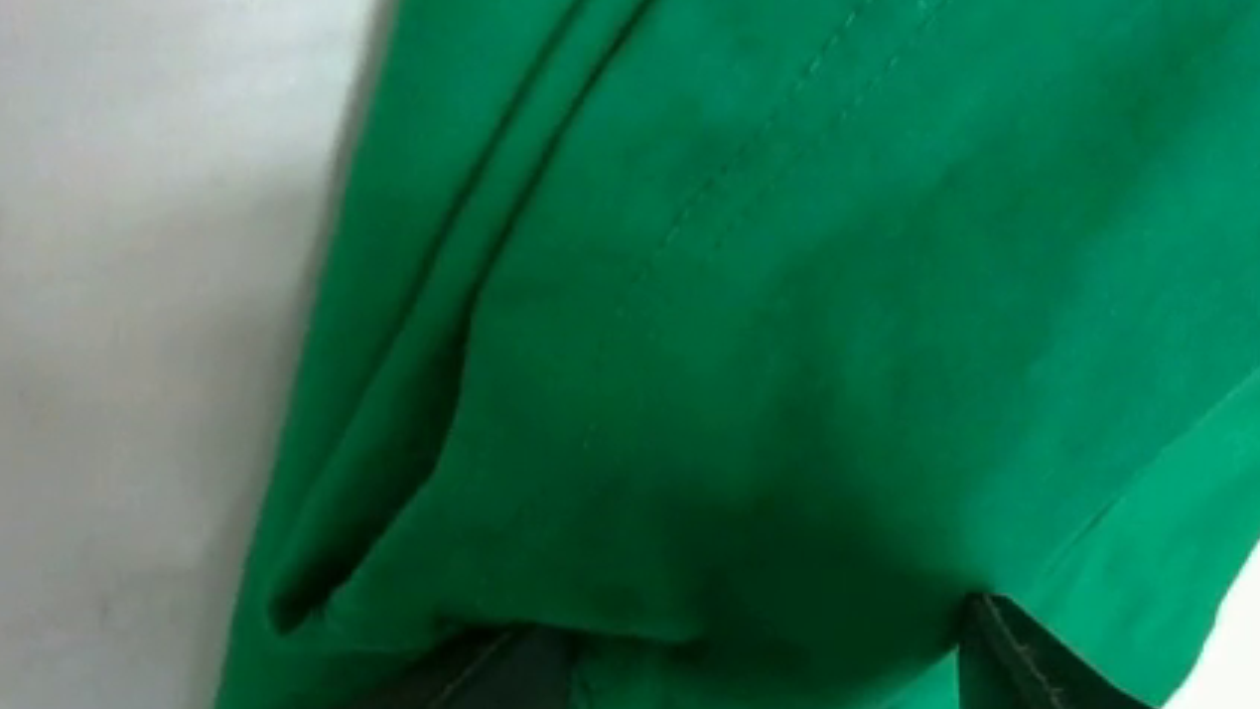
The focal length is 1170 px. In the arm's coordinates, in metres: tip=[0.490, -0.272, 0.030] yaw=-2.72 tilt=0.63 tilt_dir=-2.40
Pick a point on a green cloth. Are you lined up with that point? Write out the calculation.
Green cloth: pixel (1002, 207)
Spot straight below the gripper: (736, 593)
Gap right in the image ≈ 0.038 m
Gap up in the image ≈ 0.044 m
Image right, in the arm's axes = (cos(yaw), sin(yaw)) = (cos(-2.72), sin(-2.72)) = (-0.912, -0.409)
Image up, in the arm's axes = (-sin(yaw), cos(yaw)) = (0.409, -0.912)
Move = gap right × image right + gap up × image up = 0.038 × (-0.912, -0.409) + 0.044 × (0.409, -0.912) = (-0.017, -0.056) m
New position = tip + move = (0.490, -0.272) + (-0.017, -0.056) = (0.473, -0.328) m
Length of the move = √((-0.017)² + (-0.056)²) = 0.059 m
Lined up (within 0.02 m)? 0.059 ≥ 0.02, so no
